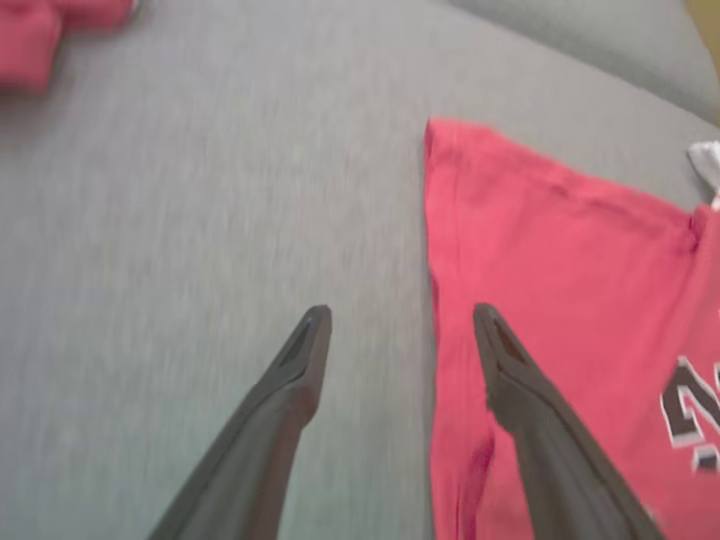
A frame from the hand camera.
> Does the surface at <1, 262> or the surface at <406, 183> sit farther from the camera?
The surface at <406, 183>
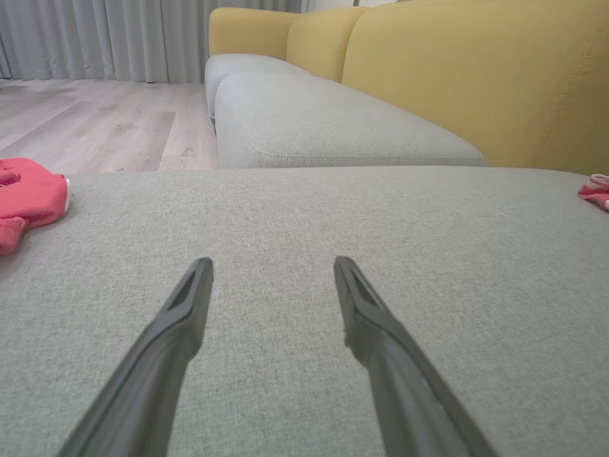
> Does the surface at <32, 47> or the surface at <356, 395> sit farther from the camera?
The surface at <32, 47>
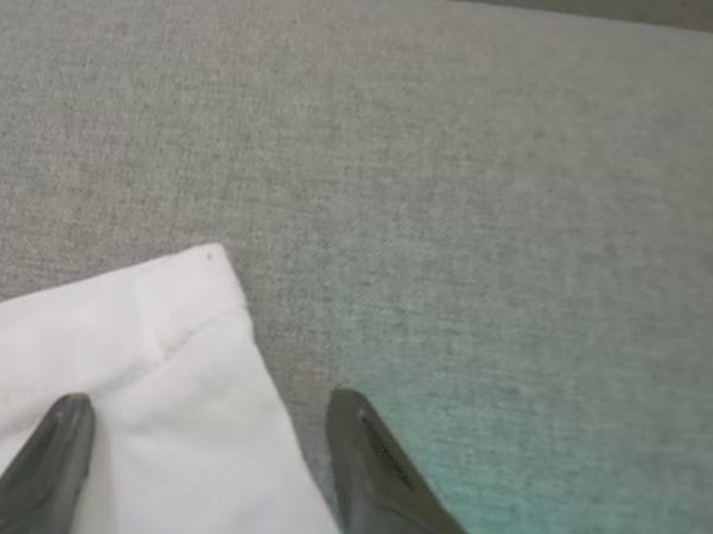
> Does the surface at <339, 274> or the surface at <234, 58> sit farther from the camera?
The surface at <234, 58>
